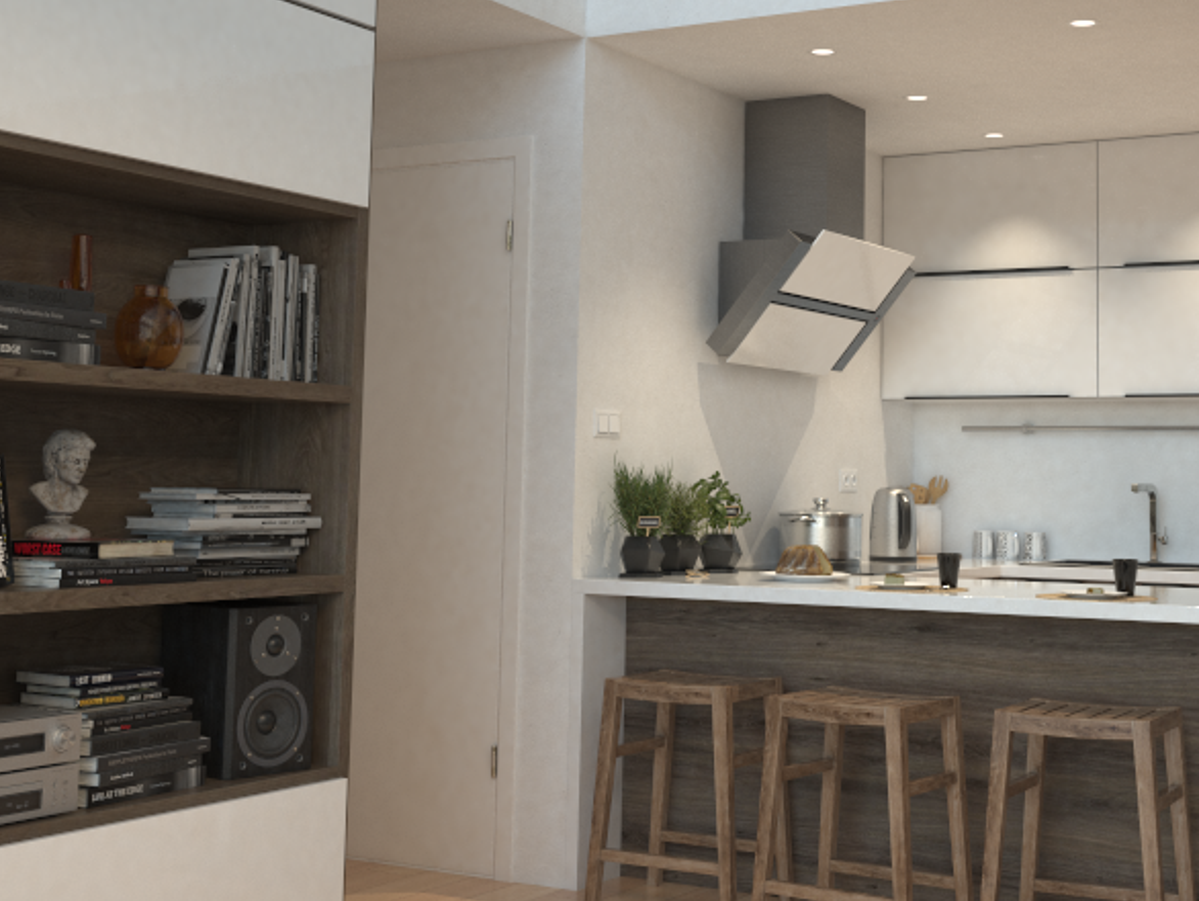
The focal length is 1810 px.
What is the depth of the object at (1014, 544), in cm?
695.6
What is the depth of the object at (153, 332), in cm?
352.0
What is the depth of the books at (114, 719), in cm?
343.2
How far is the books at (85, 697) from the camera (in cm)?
343.6
